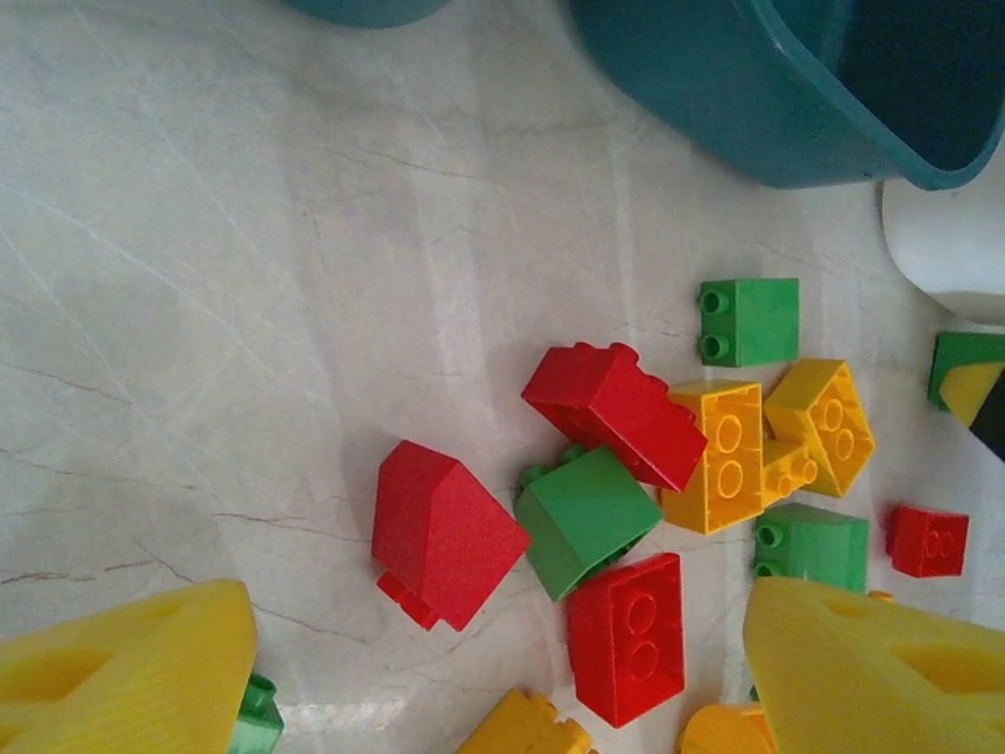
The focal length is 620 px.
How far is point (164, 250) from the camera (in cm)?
13.6
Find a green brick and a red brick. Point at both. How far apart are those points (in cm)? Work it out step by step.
Green brick: pixel (583, 514), depth: about 17.4 cm
Red brick: pixel (628, 636), depth: about 19.1 cm
Offset in the image plane: about 4.5 cm
Depth offset = 19.1 - 17.4 = 1.7 cm
Distance = sqrt(offset in the image plane^2 + depth offset^2) = sqrt(4.5^2 + 1.7^2) = 4.8 cm
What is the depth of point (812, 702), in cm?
7.6
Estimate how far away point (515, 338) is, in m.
0.187
